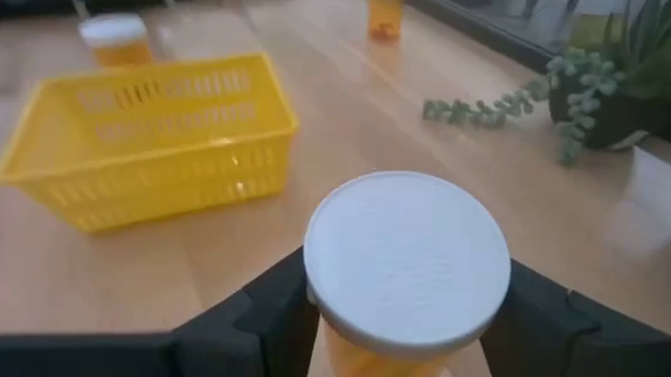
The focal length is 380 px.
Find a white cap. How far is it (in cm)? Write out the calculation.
Location: (406, 250)
Endpoints: (305, 264), (510, 264)
Apparent size = 510 - 305 = 205 px
Real size ~ 4.5 cm
Depth = focal length * real size / apparent size = 380 * 4.5 / 205 = 8.3 cm
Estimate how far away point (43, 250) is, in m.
0.223
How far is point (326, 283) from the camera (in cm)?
8.1
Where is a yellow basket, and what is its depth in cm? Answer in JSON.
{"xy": [153, 141], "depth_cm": 29.0}
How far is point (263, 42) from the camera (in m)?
0.449
